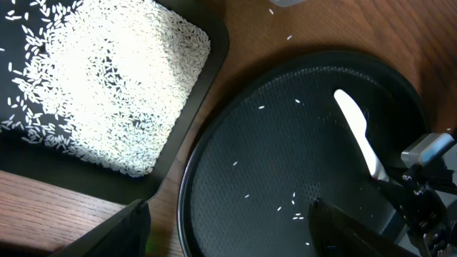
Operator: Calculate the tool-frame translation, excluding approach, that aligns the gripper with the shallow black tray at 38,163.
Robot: left by 16.9 cm and down by 4.4 cm
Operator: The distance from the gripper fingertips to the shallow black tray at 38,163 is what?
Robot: 20.0 cm
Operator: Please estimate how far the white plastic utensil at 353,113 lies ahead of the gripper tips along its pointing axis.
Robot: 20.0 cm
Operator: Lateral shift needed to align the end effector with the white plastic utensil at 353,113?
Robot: right by 15.5 cm
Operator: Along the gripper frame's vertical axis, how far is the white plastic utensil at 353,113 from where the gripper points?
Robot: down by 3.9 cm
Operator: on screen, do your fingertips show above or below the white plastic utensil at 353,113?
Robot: below
